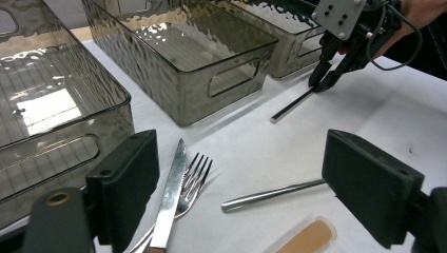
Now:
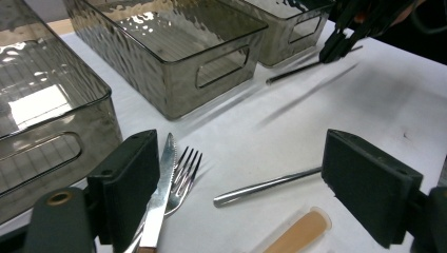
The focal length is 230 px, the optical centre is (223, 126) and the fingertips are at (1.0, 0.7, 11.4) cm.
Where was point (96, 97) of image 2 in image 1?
[114, 102]
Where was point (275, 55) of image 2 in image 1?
[284, 68]
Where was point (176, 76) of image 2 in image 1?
[190, 85]
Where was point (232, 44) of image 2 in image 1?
[244, 57]
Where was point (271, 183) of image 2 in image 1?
[278, 192]
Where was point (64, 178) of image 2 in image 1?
[80, 178]
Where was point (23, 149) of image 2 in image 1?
[48, 148]
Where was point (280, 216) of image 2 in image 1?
[287, 224]
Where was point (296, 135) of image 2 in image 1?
[303, 146]
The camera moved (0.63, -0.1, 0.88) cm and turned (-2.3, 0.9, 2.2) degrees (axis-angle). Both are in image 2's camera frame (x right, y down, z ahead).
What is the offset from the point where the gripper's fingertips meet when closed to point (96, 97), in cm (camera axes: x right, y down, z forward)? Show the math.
In image 1: (114, 102)
Lens distortion: small
Without the rotation = (114, 102) rotated by (2.3, -0.9, -2.2) degrees = (108, 97)
Disparity in x = 108 - 96 = 12 px
Pixels from centre = 108 - 223 = -115 px
Depth = (focal length × move right - pixels from centre × move ahead) / disparity = (230 × 0.63 - (-115) × 0.88) / 12 = (144.9 - (-101.2)) / 12 = 246.1 / 12 = 20.5 cm
Right of the camera = (x - centre x) × depth / focal length = (96 - 223) × 20.5 / 230 = -11.3 cm
Down from the camera = (y - centre y) × depth / focal length = (97 - 126) × 20.5 / 230 = -2.6 cm
From the fingertips = (right, down, depth) - fingertips = (-11.3, -2.6, 20.5) - (1.0, 0.7, 11.4) = (-12.3, -3.3, 9.1) cm
Between the fingers? no
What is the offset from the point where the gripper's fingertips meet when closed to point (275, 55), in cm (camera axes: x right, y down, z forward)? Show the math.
In image 1: (284, 68)
Lens distortion: small
Without the rotation = (284, 68) rotated by (2.3, -0.9, -2.2) degrees = (278, 56)
Disparity in x = 278 - 275 = 3 px, too small to triangulate
Depth by eye ≈ 34.3 cm
Right of the camera ≈ 7.9 cm
Down from the camera ≈ -10.7 cm
From the fingertips = (right, down, depth) - fingertips = (7.9, -10.7, 34.3) - (1.0, 0.7, 11.4) = (6.9, -11.4, 22.9) cm
Between the fingers? no
